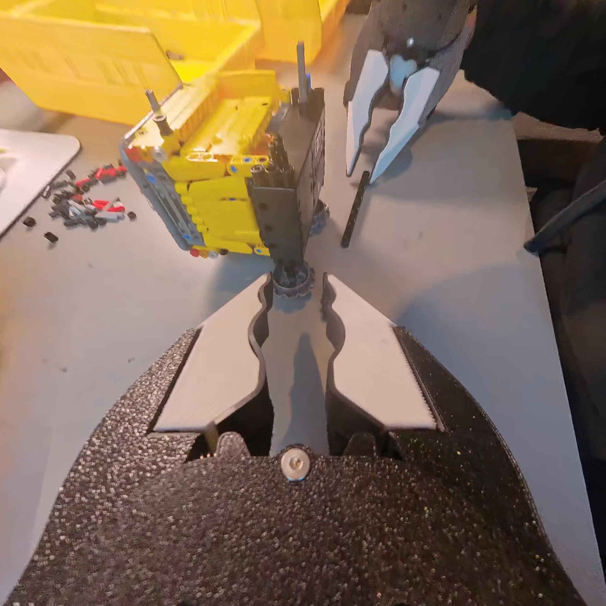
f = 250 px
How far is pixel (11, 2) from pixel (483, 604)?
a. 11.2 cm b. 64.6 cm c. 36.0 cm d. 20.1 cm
b
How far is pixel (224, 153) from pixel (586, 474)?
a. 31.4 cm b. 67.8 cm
a
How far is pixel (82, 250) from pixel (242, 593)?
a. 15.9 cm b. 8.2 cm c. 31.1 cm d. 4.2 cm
c
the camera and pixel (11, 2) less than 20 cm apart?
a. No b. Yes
a
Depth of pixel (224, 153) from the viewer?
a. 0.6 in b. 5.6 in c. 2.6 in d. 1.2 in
b
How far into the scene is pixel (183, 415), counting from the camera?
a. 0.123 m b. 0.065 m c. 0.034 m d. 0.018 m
b
